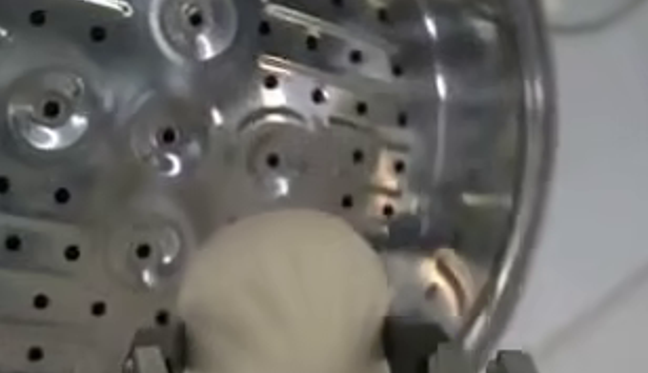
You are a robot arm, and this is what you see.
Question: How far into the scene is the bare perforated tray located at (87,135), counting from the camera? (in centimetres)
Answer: 28.5 centimetres

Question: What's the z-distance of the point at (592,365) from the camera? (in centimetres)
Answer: 59.8 centimetres

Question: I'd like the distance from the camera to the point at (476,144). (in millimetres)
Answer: 335 millimetres

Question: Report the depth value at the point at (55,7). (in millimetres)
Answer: 270 millimetres

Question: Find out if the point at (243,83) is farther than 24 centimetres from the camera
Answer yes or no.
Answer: yes

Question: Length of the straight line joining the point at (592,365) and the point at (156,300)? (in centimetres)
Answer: 42.4 centimetres

